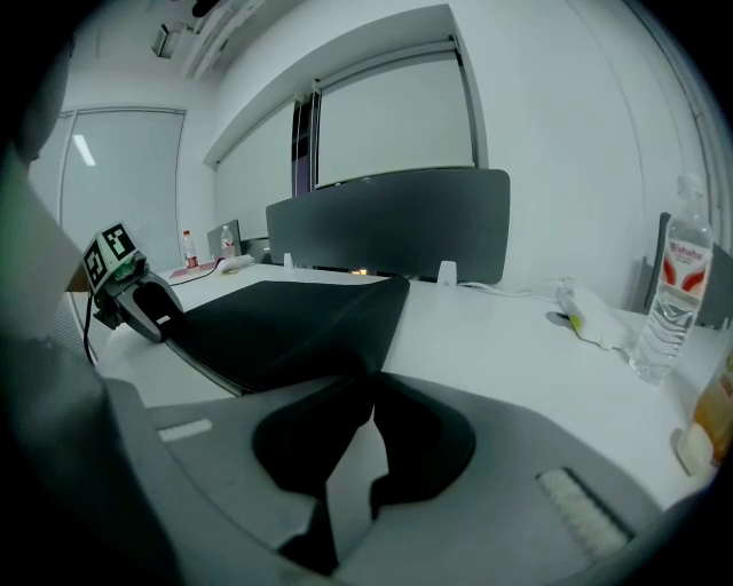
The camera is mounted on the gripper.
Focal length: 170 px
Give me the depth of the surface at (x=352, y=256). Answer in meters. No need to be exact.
Roughly 0.46 m.

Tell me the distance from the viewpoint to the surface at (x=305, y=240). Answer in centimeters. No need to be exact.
Its depth is about 54 cm.

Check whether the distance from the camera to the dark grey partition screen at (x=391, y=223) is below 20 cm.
nope

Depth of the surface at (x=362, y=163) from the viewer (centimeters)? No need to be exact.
Estimated at 61 cm.

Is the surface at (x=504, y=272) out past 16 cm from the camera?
yep

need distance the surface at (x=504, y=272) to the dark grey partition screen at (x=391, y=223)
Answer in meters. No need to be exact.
Approximately 0.29 m.

